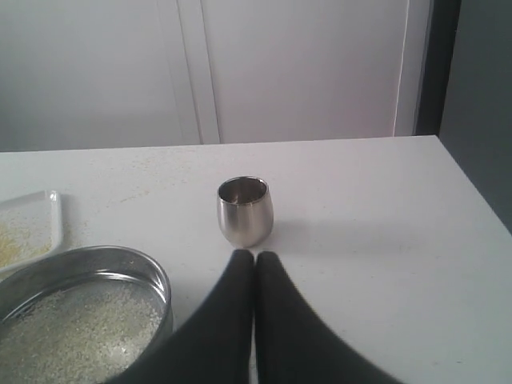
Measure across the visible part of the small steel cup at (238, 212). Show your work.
Actual span ≈ 7.2 cm
Edge pixels: (218, 212), (273, 212)
Span in the image = 273 - 218 = 55 px
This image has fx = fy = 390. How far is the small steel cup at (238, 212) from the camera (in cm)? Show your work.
Distance = focal length * actual span / span in the image = 390 * 7.2 / 55 = 51.1 cm
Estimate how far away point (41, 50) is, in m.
1.154
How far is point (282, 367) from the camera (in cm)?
6.3
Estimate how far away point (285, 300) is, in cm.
8.7
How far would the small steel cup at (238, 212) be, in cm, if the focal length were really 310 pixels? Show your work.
Distance = focal length * actual span / span in the image = 310 * 7.2 / 55 = 40.6 cm
